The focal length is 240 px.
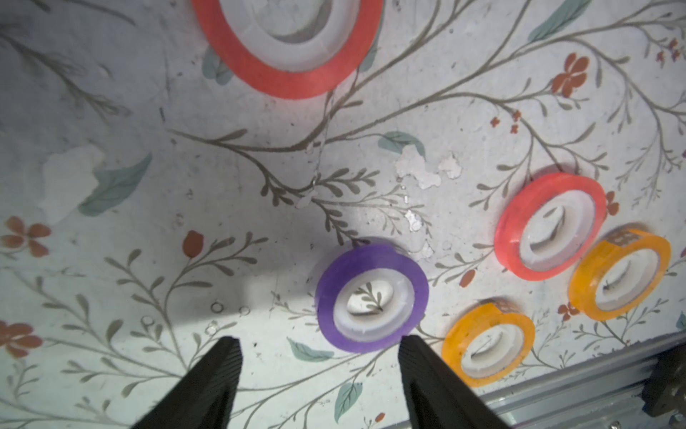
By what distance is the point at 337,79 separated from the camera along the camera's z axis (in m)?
0.08

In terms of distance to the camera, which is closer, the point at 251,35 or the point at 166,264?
the point at 251,35

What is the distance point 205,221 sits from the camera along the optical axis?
3.65 inches

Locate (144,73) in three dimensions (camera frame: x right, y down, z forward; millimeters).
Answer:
(-56, -40, 74)

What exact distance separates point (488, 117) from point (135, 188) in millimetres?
136

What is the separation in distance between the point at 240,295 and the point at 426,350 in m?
0.08

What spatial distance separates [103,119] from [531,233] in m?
0.18

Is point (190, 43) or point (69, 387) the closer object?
point (190, 43)

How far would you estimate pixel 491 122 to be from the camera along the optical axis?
96 mm

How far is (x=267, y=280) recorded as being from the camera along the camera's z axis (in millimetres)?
105

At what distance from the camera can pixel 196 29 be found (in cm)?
7.2

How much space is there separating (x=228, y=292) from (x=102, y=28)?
92 mm

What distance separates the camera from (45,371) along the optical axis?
0.10 meters

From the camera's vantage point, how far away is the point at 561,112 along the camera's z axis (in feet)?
0.33

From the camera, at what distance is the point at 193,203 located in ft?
0.29

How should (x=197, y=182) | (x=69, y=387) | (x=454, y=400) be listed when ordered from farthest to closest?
(x=69, y=387)
(x=197, y=182)
(x=454, y=400)

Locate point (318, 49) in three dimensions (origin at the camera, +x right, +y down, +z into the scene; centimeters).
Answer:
(-0.3, -5.0, 7.9)
